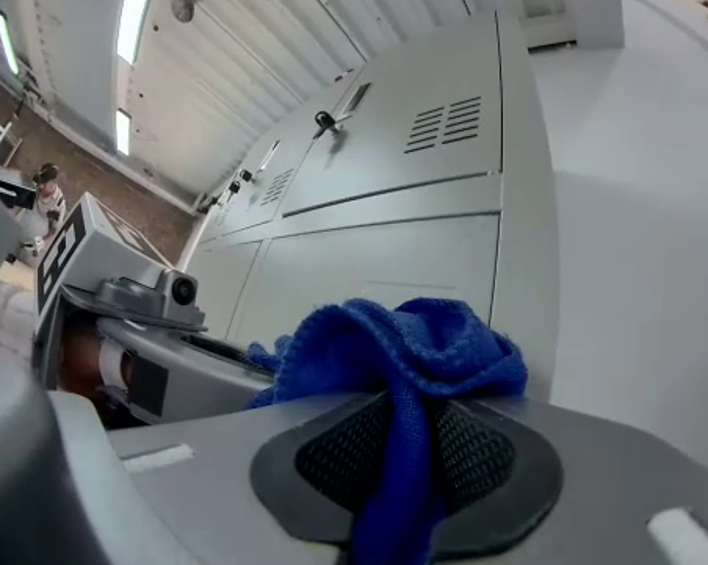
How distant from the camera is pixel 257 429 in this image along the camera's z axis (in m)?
0.064

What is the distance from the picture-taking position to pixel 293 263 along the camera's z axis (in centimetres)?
23.6

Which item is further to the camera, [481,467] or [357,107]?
[357,107]

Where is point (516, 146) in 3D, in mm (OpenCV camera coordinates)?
(100, -88, 112)

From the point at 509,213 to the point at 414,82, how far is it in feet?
0.817

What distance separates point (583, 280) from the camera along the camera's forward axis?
0.349 m

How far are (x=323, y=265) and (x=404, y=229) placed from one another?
0.261 ft

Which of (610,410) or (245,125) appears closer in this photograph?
(610,410)

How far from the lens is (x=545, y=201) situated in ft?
0.300

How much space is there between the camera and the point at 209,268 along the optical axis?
18.78 inches

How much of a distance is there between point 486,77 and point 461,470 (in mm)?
291

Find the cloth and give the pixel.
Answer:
[426,334]

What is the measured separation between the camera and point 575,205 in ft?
1.291

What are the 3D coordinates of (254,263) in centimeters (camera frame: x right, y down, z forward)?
(-12.9, -2.2, 30.6)

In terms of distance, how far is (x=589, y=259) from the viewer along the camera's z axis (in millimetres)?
345

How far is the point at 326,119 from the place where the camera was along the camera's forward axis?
0.278m

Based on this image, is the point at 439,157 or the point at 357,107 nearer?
the point at 439,157

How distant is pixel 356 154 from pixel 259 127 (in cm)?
253.8
